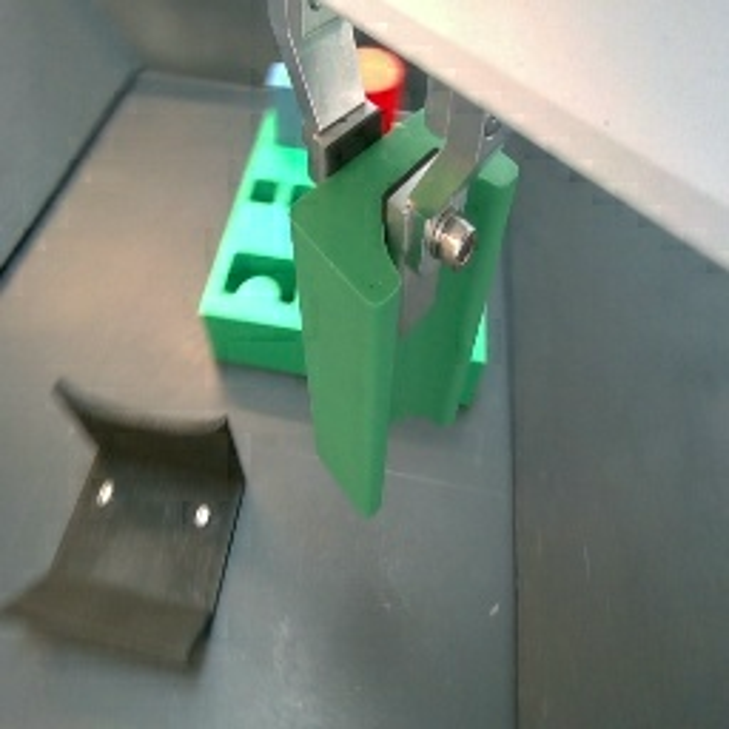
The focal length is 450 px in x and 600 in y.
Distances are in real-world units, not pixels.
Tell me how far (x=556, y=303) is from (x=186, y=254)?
35.6cm

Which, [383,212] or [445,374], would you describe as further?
[445,374]

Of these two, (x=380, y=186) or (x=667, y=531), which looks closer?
(x=380, y=186)

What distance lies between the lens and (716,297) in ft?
0.932

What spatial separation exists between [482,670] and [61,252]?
0.479 m

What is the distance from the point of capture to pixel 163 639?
26.6 centimetres

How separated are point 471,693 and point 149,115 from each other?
0.585 metres

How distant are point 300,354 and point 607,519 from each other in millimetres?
240

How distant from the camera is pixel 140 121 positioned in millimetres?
550

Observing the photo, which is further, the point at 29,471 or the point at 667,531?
the point at 29,471

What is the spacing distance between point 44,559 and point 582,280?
446 mm

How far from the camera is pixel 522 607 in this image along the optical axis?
30.0 centimetres

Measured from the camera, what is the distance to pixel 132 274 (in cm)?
43.8

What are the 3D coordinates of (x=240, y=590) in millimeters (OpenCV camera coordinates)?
(-81, 119, 311)

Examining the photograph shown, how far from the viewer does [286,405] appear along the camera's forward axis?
0.377 m

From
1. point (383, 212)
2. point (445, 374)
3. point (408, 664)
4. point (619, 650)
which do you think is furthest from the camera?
point (408, 664)

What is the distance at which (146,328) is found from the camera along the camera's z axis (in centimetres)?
40.8

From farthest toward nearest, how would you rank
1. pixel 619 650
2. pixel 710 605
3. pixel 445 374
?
1. pixel 619 650
2. pixel 710 605
3. pixel 445 374

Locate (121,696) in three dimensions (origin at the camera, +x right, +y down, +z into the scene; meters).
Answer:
(-0.150, 0.159, 0.280)

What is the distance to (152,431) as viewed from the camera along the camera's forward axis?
0.304 meters

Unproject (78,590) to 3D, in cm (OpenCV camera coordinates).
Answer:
(-18.4, 11.3, 29.1)

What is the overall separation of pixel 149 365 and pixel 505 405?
31.3 cm

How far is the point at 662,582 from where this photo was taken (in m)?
0.246
